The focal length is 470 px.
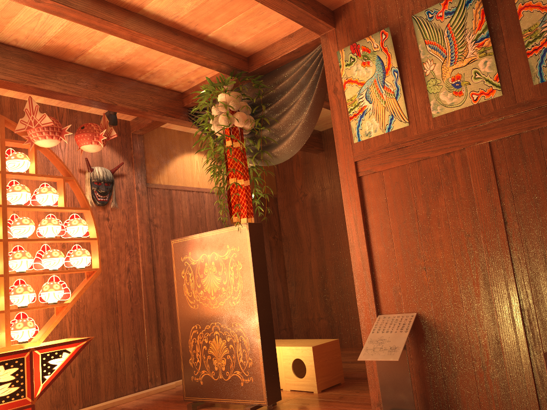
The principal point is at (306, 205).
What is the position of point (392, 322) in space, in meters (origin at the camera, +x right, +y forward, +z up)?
(0.49, 2.70, -0.67)

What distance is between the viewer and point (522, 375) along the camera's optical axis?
7.58ft

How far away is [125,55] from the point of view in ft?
11.0

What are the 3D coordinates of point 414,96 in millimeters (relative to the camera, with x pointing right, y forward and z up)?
(619, 2716, 622)

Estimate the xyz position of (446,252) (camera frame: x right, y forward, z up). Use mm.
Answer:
(765, 2584, -259)

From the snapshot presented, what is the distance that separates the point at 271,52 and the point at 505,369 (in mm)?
2543

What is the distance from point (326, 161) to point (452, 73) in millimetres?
3088

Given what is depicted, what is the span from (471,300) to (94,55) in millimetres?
2921

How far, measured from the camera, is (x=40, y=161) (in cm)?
384

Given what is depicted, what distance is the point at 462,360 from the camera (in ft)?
8.22

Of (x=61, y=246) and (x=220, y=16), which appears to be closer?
(x=220, y=16)

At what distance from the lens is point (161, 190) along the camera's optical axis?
4698 mm

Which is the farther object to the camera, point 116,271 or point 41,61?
point 116,271

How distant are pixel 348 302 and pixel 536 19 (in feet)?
12.1

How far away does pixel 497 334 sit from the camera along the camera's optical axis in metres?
2.40

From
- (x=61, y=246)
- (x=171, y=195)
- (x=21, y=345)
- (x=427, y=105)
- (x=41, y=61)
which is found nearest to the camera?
(x=427, y=105)

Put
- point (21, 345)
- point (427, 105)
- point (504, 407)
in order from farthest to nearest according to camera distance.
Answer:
point (21, 345), point (427, 105), point (504, 407)

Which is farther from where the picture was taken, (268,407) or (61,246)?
(61,246)

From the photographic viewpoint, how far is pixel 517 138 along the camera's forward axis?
2.38 meters

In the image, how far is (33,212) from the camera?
12.2 feet

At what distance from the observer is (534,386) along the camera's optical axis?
2.28 m

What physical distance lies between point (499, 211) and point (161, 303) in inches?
128

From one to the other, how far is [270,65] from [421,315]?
2.07 metres
